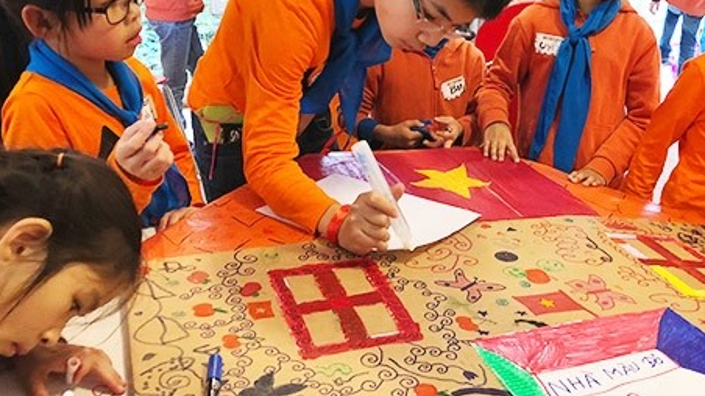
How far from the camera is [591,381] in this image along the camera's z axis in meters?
0.80

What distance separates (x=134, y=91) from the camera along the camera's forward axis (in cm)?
126

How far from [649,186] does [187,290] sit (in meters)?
0.88

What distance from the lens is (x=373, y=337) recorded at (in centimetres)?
86

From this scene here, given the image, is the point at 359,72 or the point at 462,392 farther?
the point at 359,72

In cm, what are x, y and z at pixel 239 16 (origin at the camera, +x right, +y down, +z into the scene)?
(-19, -30, 122)

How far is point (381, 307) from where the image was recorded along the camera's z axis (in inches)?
36.1

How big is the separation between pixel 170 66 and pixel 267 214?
2.19 m

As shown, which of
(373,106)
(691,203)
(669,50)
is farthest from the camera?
(669,50)

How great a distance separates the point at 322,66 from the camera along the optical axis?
1.21 metres

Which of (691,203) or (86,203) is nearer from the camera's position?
(86,203)

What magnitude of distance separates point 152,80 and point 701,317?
99 cm

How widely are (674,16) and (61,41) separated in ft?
13.8

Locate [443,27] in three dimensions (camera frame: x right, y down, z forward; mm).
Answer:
(132, -248, 1044)

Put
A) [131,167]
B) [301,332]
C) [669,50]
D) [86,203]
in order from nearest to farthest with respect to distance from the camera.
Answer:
1. [86,203]
2. [301,332]
3. [131,167]
4. [669,50]

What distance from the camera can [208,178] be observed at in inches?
57.3

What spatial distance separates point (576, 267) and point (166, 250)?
569 millimetres

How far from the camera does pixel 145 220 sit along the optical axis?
120 centimetres

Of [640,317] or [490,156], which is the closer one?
[640,317]

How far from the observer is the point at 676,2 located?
13.9 feet

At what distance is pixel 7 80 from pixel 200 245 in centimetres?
53

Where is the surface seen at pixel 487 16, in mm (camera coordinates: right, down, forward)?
(195, -264, 1038)

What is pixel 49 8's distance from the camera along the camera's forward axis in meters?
1.09
